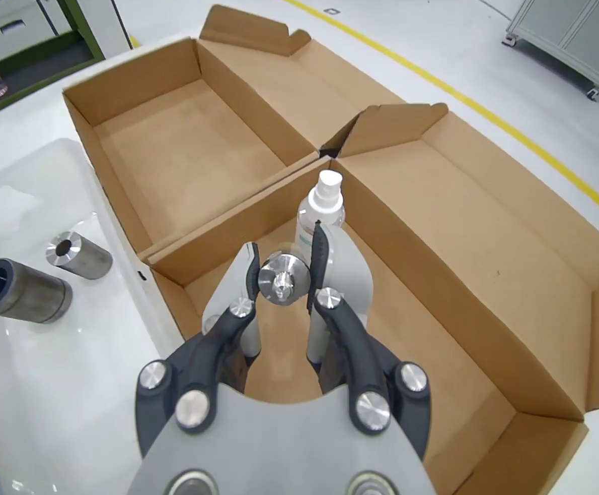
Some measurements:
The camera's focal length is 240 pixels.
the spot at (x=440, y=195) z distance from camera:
28.2 centimetres.
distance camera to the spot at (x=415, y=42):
179.9 centimetres.
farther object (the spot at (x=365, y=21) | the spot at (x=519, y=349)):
The spot at (x=365, y=21).
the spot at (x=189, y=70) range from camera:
39.0 centimetres.
